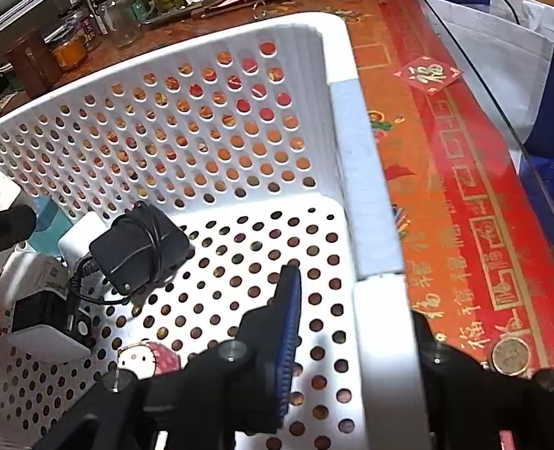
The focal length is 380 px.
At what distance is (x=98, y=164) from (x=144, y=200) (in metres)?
0.042

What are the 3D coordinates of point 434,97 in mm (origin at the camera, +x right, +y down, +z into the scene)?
(136, -110, 298)

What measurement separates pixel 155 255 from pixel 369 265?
183 millimetres

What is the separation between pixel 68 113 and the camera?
20.8 cm

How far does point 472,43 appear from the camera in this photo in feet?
1.304

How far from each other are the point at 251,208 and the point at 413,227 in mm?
105

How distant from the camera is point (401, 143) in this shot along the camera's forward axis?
275 millimetres

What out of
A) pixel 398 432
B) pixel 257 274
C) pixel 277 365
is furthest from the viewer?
pixel 257 274

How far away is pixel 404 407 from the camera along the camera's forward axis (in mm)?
66

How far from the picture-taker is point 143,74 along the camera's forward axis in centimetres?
18.9

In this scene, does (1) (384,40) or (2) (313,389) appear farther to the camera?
(1) (384,40)

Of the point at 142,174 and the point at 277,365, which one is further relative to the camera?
the point at 142,174

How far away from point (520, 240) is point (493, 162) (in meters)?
0.070

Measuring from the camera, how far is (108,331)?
229 mm

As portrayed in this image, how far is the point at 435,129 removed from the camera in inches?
10.82

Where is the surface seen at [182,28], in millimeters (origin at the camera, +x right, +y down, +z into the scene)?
(-159, -301, 528)

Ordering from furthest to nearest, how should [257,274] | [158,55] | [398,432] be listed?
[257,274] → [158,55] → [398,432]

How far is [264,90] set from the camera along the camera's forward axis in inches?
7.57

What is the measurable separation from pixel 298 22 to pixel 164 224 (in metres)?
0.150

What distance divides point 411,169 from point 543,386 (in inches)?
8.44

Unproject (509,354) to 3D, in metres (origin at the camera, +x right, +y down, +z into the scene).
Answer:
(0.117, 0.072, 0.164)

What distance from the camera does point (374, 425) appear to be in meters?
0.066
